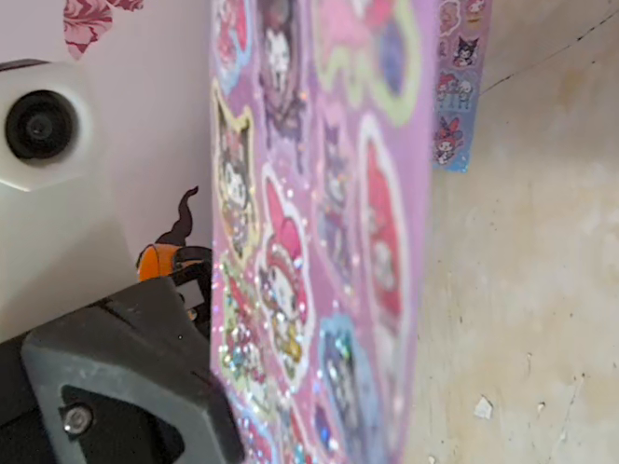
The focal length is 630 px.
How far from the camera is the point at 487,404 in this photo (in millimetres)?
345

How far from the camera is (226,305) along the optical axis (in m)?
0.134

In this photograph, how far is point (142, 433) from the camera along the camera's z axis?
18.7 cm

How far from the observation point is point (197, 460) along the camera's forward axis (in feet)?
0.490

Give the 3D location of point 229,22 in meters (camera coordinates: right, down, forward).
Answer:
(-0.013, -0.033, 0.105)

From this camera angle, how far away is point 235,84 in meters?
0.108

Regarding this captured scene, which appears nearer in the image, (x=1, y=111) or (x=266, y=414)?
(x=266, y=414)

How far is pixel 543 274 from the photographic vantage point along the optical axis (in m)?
0.315

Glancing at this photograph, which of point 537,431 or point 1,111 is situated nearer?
point 1,111

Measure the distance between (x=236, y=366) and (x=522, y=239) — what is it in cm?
23.4

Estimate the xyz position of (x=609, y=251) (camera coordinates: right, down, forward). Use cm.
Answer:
(13.9, 0.7, 28.3)

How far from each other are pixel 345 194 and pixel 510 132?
11.05 inches

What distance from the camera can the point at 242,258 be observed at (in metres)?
0.120

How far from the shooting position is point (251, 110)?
0.104 meters

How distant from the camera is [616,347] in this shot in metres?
0.277

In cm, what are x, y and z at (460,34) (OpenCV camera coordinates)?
(9.5, -11.5, 37.7)

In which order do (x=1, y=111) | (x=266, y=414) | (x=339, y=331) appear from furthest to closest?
1. (x=1, y=111)
2. (x=266, y=414)
3. (x=339, y=331)

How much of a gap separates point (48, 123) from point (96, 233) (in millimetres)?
38

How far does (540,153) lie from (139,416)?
9.22 inches

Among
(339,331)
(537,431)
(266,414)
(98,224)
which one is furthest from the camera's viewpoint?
(537,431)

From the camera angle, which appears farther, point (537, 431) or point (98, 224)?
point (537, 431)

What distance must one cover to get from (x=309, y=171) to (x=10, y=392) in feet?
0.456

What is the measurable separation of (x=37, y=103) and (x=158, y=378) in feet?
0.288
